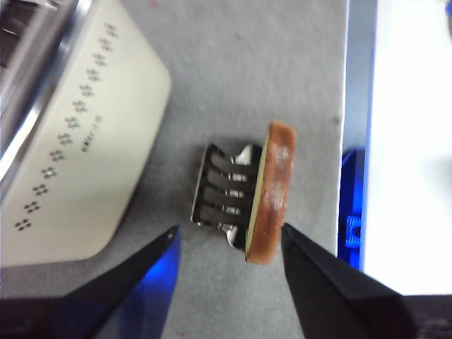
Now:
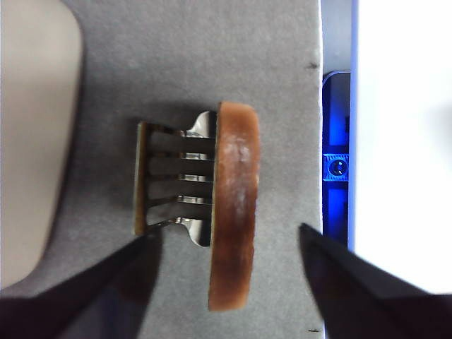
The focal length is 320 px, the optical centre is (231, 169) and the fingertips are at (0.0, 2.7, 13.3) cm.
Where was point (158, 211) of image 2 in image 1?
[208, 212]
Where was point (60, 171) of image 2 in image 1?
[137, 178]
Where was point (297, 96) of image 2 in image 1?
[323, 141]
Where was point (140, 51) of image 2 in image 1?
[209, 99]
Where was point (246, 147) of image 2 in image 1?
[286, 154]
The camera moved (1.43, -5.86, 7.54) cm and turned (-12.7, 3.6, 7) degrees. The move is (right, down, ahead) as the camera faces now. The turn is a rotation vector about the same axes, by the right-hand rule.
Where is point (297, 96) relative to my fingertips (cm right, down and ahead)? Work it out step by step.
Same point in image 1: (323, 141)
Lens distortion: small
With the camera's turn undone = (323, 141) rotated by (12.7, -3.6, -7) degrees = (297, 58)
Disparity in y = 58 − 96 = -38 px
Pixels from centre = 58 − 169 = -111 px
Depth = (focal length × move down − pixels from centre × move ahead) ÷ disparity = (320 × (-5.86) − (-111) × 7.54) ÷ (-38) = (-1875.2 − (-836.94)) ÷ (-38) = -1038.26 ÷ (-38) = 27.3 cm
Right of the camera = (x − centre x) × depth ÷ focal length = (297 − 231) × 27.3 ÷ 320 = 5.6 cm
Down from the camera = (y − centre y) × depth ÷ focal length = (96 − 169) × 27.3 ÷ 320 = -6.2 cm
Offset = (right, down, depth) − fingertips = (5.6, -6.2, 27.3) − (0.0, 2.7, 13.3) = (5.6, -8.9, 14.0) cm
Would closing now pinch that exact spot? no
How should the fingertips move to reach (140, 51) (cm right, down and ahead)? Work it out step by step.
Same point in image 1: (209, 99)
Lens distortion: small
With the camera's turn undone = (209, 99) rotated by (12.7, -3.6, -7) degrees = (172, 24)
Disparity in x = 172 − 140 = 32 px
Pixels from centre = 172 − 231 = -59 px
Depth = (focal length × move right − pixels from centre × move ahead) ÷ disparity = (320 × 1.43 − (-59) × 7.54) ÷ 32 = (457.6 − (-444.86)) ÷ 32 = 902.46 ÷ 32 = 28.2 cm
Right of the camera = (x − centre x) × depth ÷ focal length = (140 − 231) × 28.2 ÷ 320 = -8.0 cm
Down from the camera = (y − centre y) × depth ÷ focal length = (51 − 169) × 28.2 ÷ 320 = -10.4 cm
Offset = (right, down, depth) − fingertips = (-8.0, -10.4, 28.2) − (0.0, 2.7, 13.3) = (-8.0, -13.1, 14.9) cm
Would closing now pinch that exact spot? no
